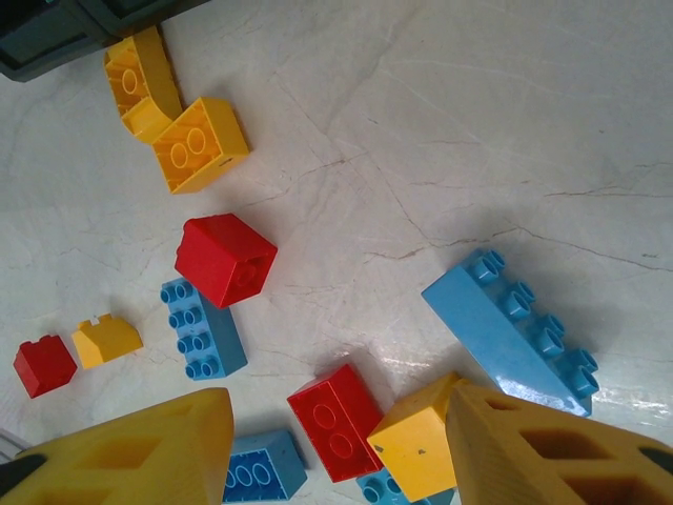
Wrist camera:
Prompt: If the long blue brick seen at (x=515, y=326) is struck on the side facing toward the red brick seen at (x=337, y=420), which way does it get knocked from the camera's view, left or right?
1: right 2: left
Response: 1

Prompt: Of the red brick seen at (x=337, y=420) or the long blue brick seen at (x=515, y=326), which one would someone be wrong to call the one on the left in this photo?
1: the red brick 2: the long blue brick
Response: 2

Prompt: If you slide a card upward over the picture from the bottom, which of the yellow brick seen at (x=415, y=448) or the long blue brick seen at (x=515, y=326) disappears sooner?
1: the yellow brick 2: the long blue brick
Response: 1

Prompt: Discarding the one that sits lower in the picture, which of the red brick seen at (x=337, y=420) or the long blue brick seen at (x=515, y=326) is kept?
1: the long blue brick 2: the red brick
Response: 1

